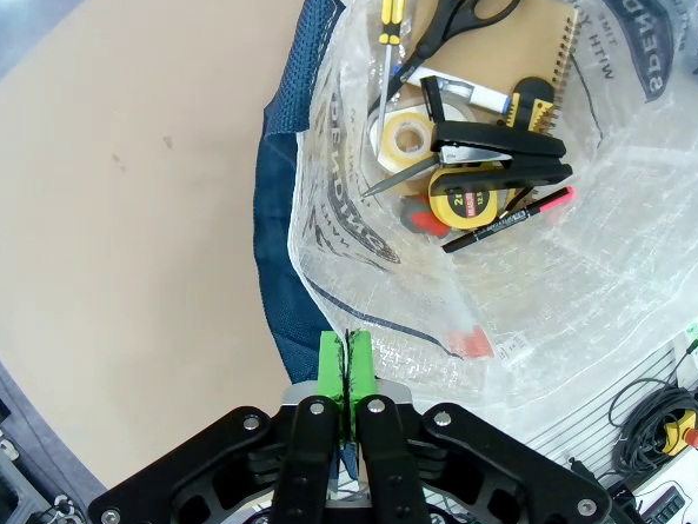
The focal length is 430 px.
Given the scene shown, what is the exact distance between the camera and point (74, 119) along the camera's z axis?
0.355 m

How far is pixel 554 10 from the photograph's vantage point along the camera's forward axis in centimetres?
28.2

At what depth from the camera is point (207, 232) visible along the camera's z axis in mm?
397

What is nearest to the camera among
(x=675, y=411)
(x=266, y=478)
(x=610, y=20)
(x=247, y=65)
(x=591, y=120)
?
(x=266, y=478)

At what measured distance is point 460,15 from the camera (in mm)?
310

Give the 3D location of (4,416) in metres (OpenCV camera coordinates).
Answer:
(-1.604, 0.716, 1.411)

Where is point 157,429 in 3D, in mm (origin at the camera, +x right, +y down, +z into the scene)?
(-234, 204, 457)

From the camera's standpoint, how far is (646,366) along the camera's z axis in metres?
0.655

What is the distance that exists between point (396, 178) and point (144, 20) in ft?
0.954

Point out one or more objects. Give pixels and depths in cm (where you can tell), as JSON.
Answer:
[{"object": "yellow tape measure", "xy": [464, 197], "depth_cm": 34.2}, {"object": "navy strap", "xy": [286, 207]}]

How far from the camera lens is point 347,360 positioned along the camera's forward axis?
0.444 feet

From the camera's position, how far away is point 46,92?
1.126ft

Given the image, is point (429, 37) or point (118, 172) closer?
point (429, 37)

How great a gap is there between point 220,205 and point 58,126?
0.668 ft

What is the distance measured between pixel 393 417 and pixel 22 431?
215.1 centimetres

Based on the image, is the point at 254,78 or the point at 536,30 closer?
the point at 536,30

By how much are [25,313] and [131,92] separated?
294 millimetres

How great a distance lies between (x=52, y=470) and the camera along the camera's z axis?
4.913ft
